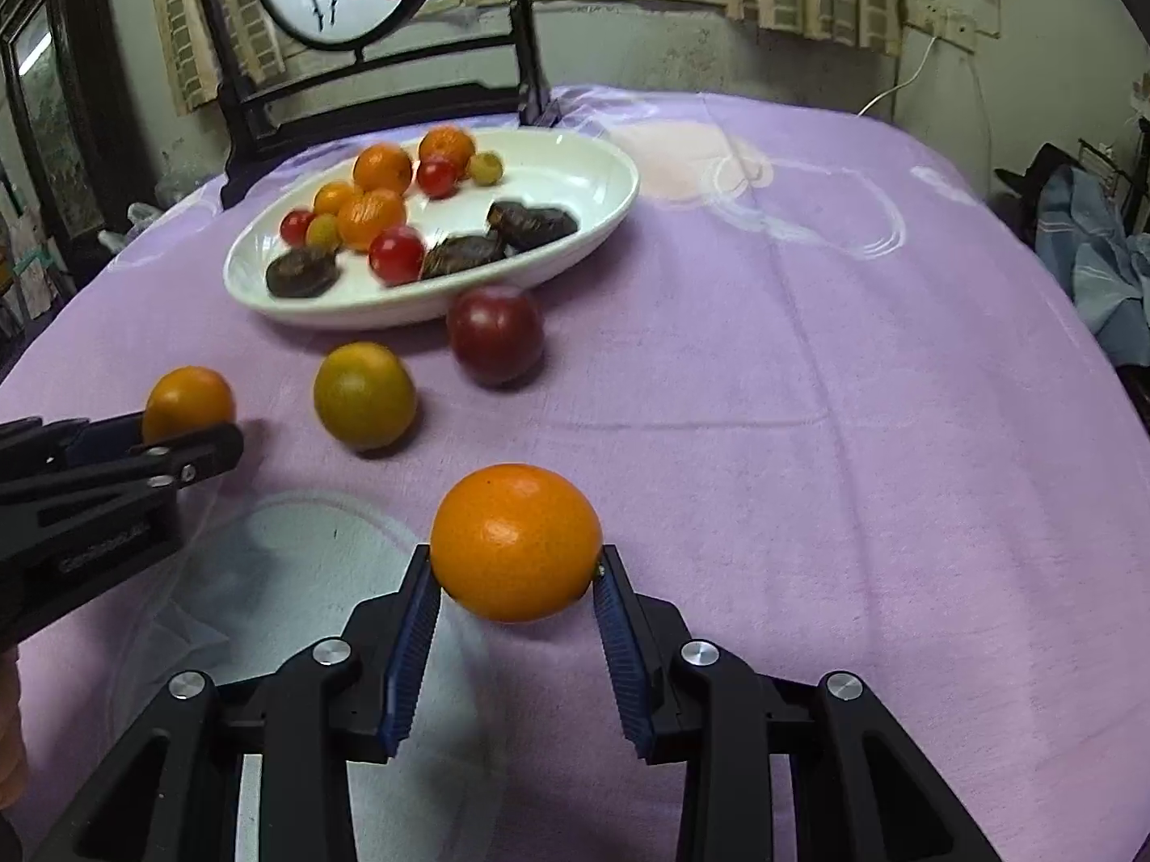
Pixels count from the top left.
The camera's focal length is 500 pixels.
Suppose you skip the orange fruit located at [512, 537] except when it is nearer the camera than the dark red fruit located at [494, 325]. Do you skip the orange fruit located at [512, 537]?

No.

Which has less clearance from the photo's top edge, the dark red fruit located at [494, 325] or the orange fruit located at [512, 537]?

The dark red fruit.

